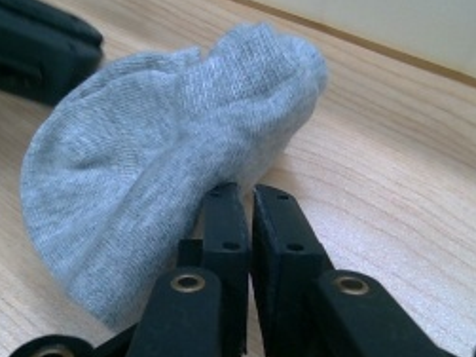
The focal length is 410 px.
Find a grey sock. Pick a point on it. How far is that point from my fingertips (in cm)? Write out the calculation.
Where the fingertips would meet: at (244, 228), depth ~ 11.2 cm
Grey sock: at (181, 122), depth ~ 9.6 cm
Ahead = object depth - fingertip depth = 9.6 - 11.2 = -1.6 cm
Right of the fingertips ~ -1.6 cm
Down from the fingertips ~ -2.6 cm
Distance = sqrt(ahead**2 + right**2 + down**2) = sqrt((-1.6)**2 + (-1.6)**2 + (-2.6)**2) = 3.4 cm
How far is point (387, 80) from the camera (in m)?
0.159
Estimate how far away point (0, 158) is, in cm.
15.4
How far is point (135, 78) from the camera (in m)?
0.103
